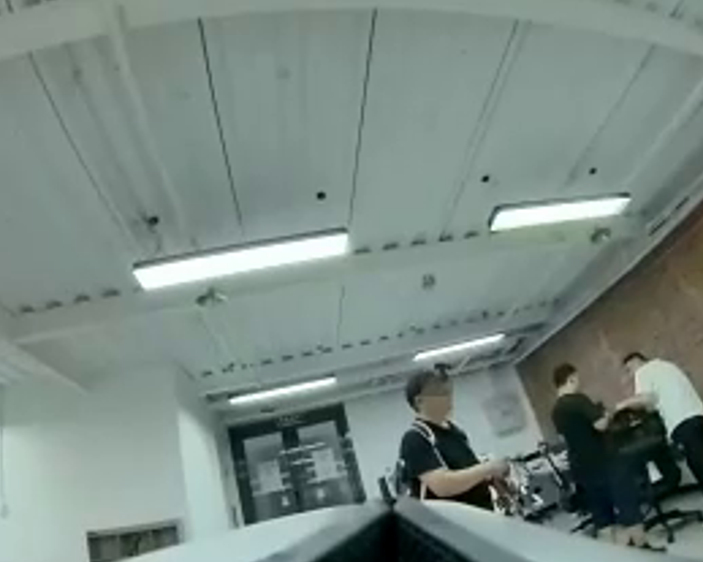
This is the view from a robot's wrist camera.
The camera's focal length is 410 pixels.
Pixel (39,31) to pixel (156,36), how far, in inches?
Looks like 18.4in.

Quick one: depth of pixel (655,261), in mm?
3670mm.

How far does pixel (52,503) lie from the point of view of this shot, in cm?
309.9cm or so.

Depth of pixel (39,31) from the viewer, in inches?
45.5in or so.

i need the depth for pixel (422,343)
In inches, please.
Around 196.4in.

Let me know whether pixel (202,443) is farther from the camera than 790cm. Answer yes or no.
No.

